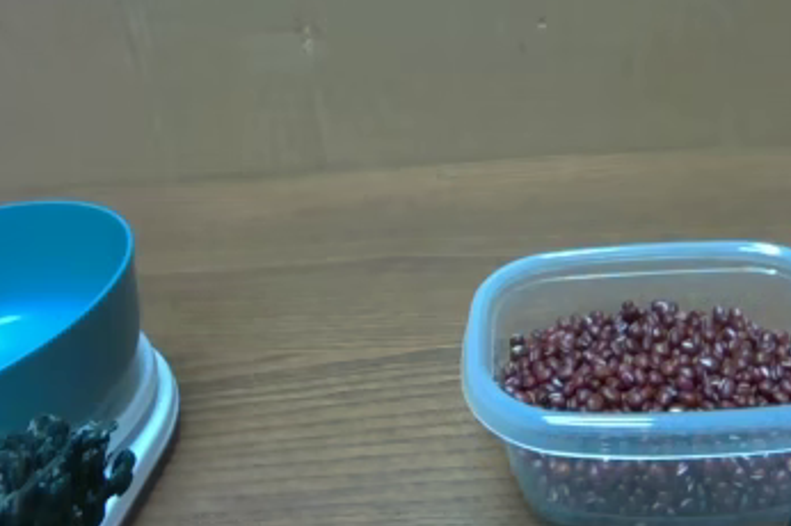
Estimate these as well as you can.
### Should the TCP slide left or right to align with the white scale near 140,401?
Left

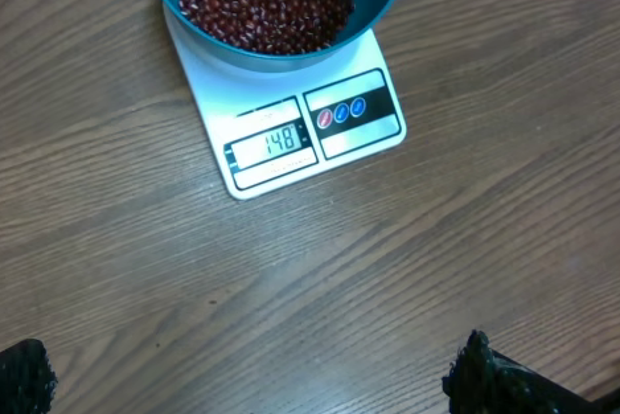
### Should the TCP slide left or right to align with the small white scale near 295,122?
Right

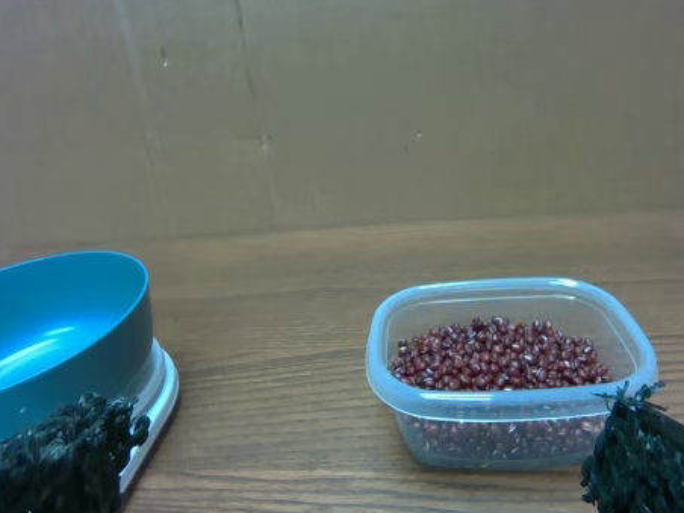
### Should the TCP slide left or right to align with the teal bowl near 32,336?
Left

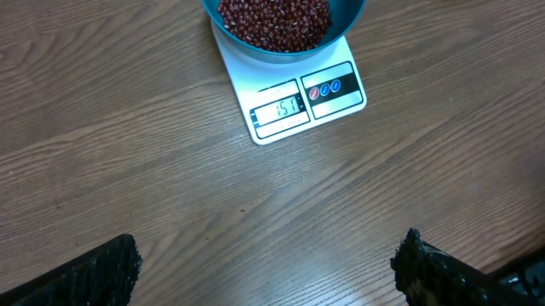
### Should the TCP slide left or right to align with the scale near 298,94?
Right

